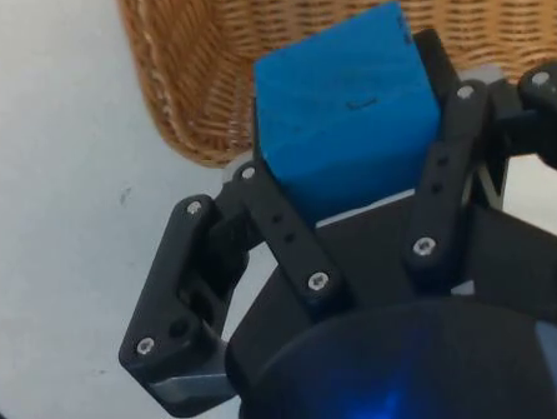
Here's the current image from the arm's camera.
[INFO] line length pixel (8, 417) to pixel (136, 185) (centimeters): 33.7
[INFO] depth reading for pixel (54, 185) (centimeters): 48.6
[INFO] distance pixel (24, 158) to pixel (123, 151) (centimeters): 6.3
